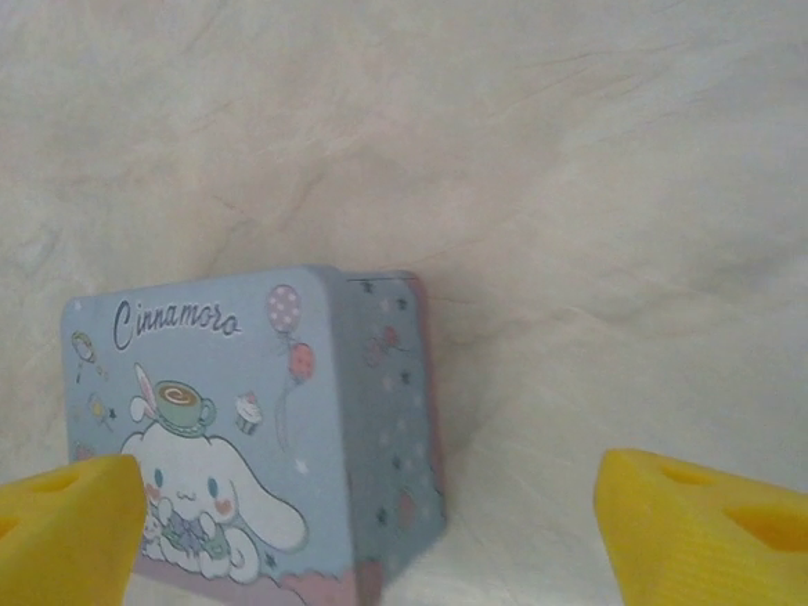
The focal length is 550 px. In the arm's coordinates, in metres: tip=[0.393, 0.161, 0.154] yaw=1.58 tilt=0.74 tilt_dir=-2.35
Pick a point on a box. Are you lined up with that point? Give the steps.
Box: pixel (242, 414)
Spot straight below the gripper: (562, 375)
Error right in the picture ≈ -0.100 m
Error up in the picture ≈ -0.013 m
Picture right, in the arm's axes = (cos(yaw), sin(yaw)) = (cos(1.58), sin(1.58)) = (-0.009, 1.000)
Picture up, in the arm's axes = (-sin(yaw), cos(yaw)) = (-1.000, -0.009)
Move = error right · picture right + error up · picture up = -0.100 · (-0.009, 1.000) + (-0.013) · (-1.000, -0.009) = (0.014, -0.100) m
Target = tip + move = (0.393, 0.161) + (0.014, -0.100) = (0.407, 0.061) m
Length of the move = √(0.014² + (-0.100)²) = 0.101 m
Lined up (within 0.02 m)? 0.101 ≥ 0.02, so no
